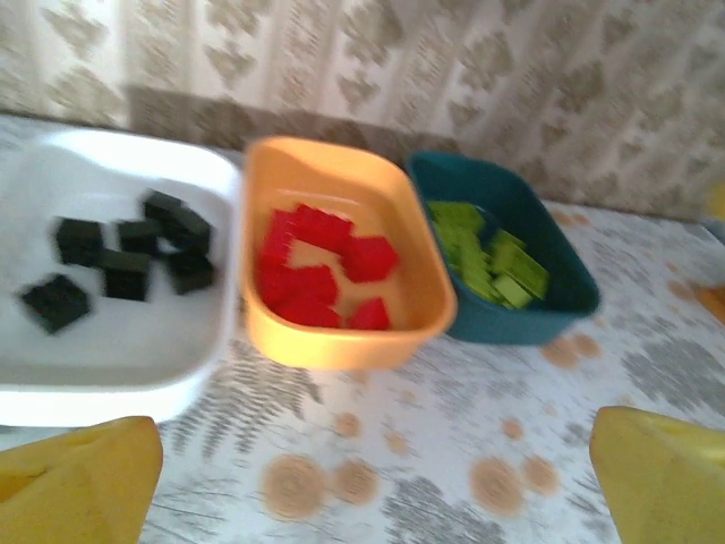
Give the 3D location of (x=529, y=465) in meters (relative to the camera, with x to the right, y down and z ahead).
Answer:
(0.126, 0.149, 0.338)

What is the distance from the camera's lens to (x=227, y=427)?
293mm

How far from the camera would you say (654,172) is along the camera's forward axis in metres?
0.684

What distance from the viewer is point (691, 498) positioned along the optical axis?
66 mm

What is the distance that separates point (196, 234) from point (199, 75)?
0.213 m

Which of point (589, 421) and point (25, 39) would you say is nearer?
point (589, 421)

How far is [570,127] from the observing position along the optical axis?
59.6 centimetres

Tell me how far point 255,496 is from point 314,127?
1.341 feet

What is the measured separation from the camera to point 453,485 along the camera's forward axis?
30.9 cm

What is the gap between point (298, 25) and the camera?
448 millimetres

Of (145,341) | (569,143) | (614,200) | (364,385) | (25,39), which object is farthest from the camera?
(614,200)

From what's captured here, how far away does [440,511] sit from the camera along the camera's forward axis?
29.4 cm

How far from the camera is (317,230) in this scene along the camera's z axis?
0.424 meters

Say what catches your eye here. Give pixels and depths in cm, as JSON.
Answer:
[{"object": "white tray", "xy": [125, 374], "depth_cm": 29.5}, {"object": "red bricks", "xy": [323, 272], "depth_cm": 38.3}, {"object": "orange tray", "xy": [340, 340], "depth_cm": 29.4}]

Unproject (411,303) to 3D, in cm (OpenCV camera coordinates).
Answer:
(4.1, 2.8, 40.1)

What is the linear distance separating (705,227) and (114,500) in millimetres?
965

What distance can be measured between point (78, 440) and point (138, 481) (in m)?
0.015

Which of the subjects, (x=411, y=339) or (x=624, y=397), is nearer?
(x=411, y=339)
